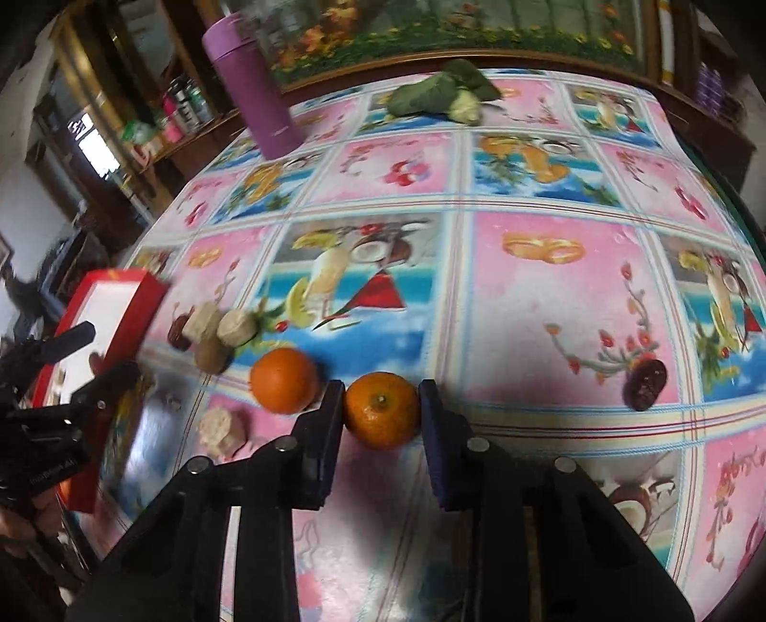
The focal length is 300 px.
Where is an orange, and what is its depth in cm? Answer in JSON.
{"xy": [382, 412], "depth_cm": 10.2}
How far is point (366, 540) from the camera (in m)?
0.100
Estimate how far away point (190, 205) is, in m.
0.354
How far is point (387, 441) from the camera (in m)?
0.104
